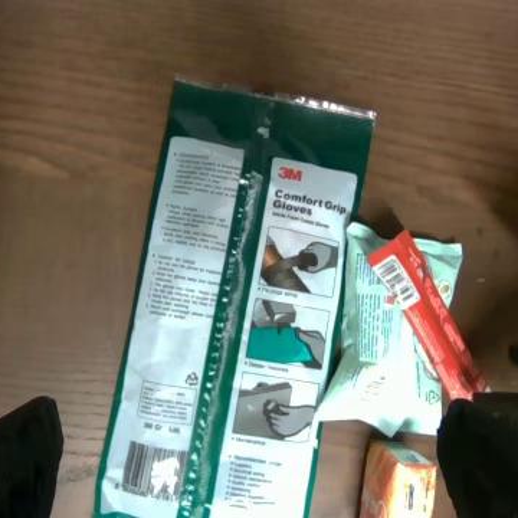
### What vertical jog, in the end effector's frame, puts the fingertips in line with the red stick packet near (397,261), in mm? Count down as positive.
54

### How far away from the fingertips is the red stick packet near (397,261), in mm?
214

